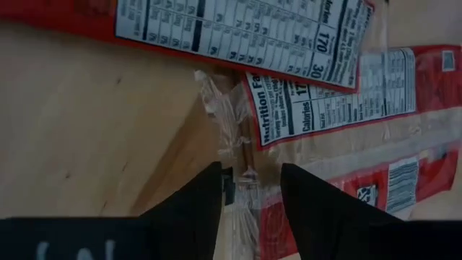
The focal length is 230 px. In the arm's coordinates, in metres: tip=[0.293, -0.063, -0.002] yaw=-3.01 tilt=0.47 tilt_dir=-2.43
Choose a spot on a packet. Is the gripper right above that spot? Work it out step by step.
Packet: pixel (234, 156)
Going straight down, the gripper lands at: (254, 173)
Offset right in the picture ≈ -0.010 m
Offset up in the picture ≈ 0.008 m
Picture right, in the arm's axes = (cos(yaw), sin(yaw)) = (cos(-3.01), sin(-3.01)) = (-0.991, -0.131)
Picture up, in the arm's axes = (-sin(yaw), cos(yaw)) = (0.131, -0.991)
Move = offset right × picture right + offset up × picture up = -0.010 × (-0.991, -0.131) + 0.008 × (0.131, -0.991) = (0.011, -0.007) m
Target = tip + move = (0.293, -0.063) + (0.011, -0.007) = (0.304, -0.070) m
Length of the move = √(0.011² + (-0.007)²) = 0.013 m
Lined up (within 0.02 m)? 0.013 < 0.02, so yes
